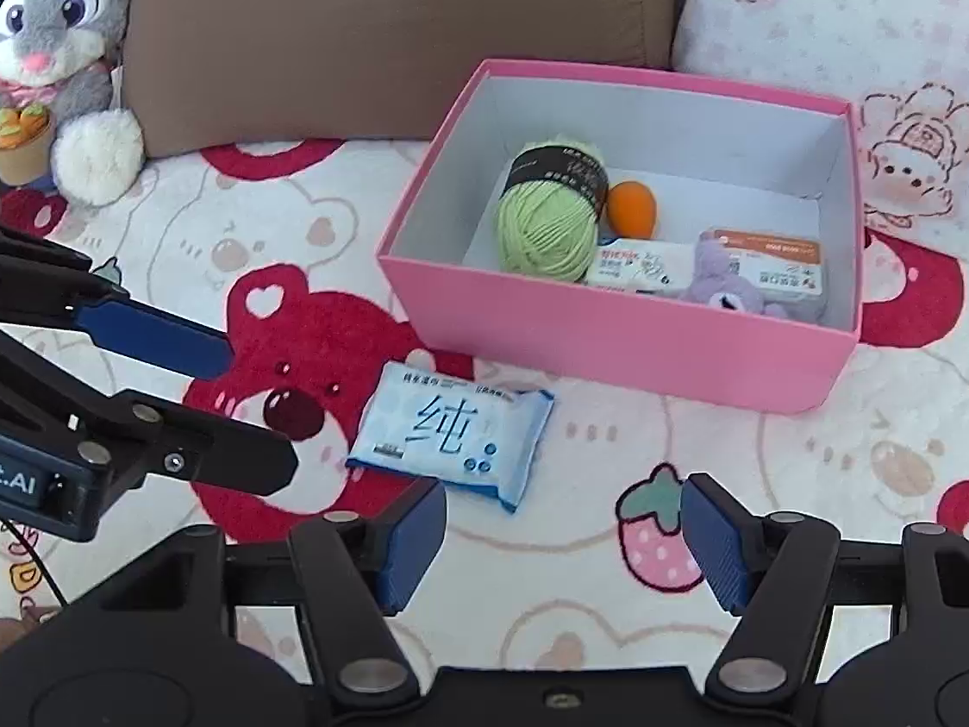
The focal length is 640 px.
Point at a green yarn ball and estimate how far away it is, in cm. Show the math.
Location: (547, 232)
Endpoints: (499, 199), (600, 219)
Apparent size = sqrt((600 - 499)^2 + (219 - 199)^2) = 103 px
Actual size: about 7.2 cm
Distance from the camera = focal length * actual size / apparent size = 640 * 7.2 / 103 = 44.7 cm
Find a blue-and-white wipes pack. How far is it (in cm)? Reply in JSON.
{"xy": [452, 435], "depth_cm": 41.1}
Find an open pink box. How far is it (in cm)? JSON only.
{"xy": [620, 335], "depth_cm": 37.9}
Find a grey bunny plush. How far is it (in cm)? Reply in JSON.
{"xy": [51, 25], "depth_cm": 45.3}
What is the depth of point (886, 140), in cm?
41.9
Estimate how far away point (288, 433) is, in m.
0.44
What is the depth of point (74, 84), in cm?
53.3
